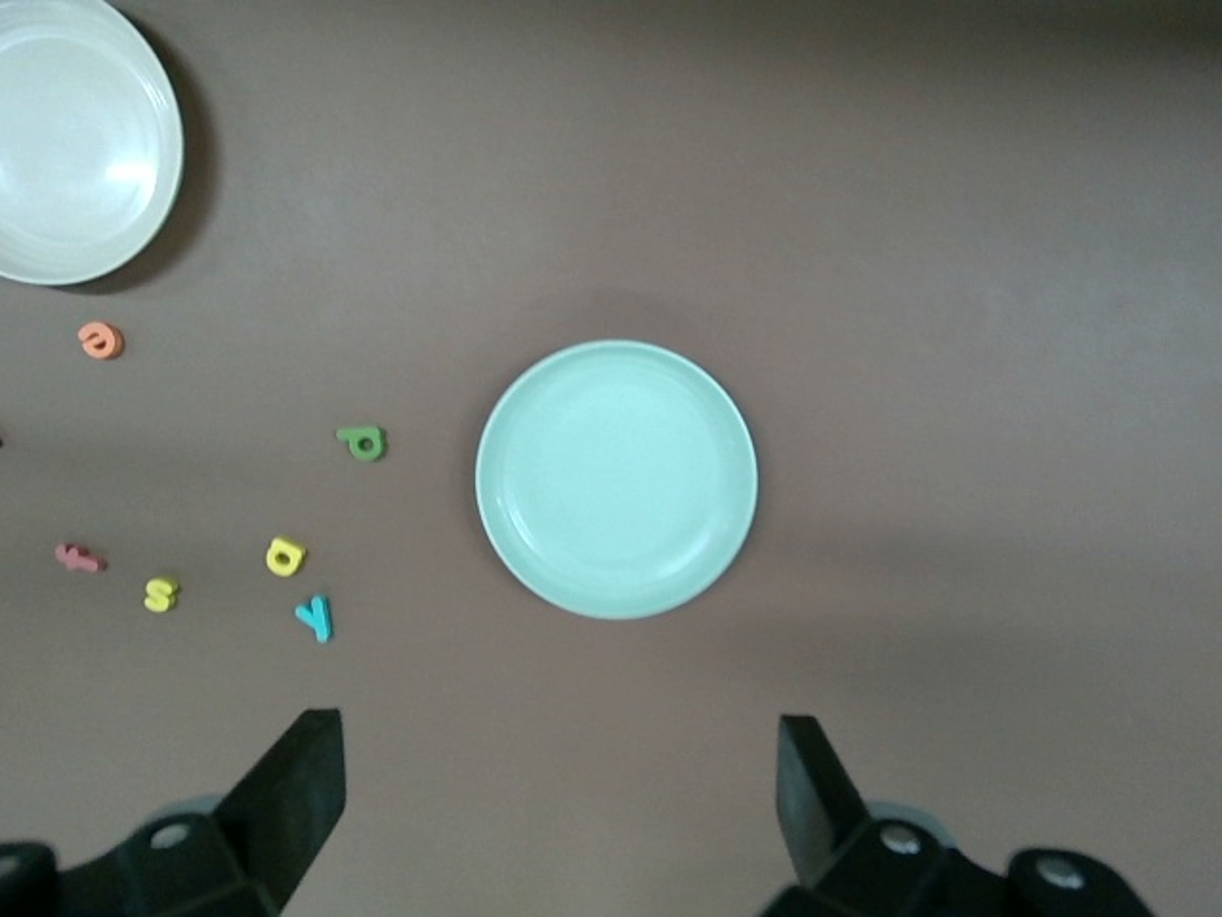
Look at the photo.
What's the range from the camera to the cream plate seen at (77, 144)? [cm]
roughly 51.8 cm
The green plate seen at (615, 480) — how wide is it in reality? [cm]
roughly 20.1 cm
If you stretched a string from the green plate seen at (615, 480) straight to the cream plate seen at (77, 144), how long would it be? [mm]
roughly 450 mm
